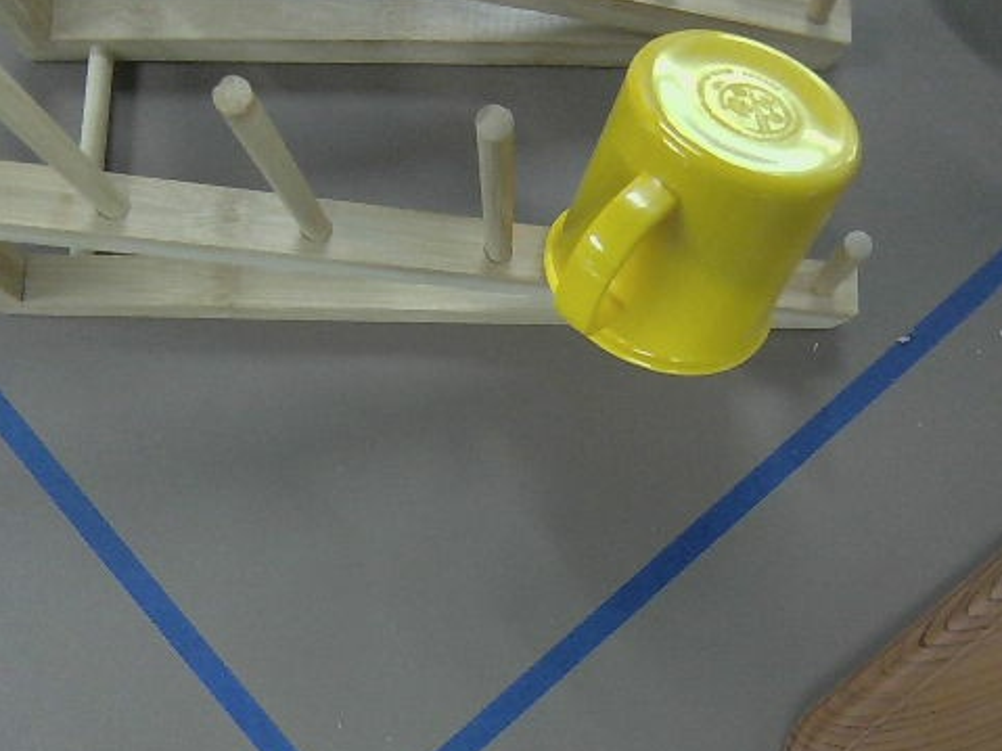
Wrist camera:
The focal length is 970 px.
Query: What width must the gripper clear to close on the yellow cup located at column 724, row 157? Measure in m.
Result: 0.063
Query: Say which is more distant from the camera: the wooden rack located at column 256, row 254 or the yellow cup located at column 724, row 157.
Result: wooden rack
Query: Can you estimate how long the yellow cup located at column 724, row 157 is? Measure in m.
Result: 0.093
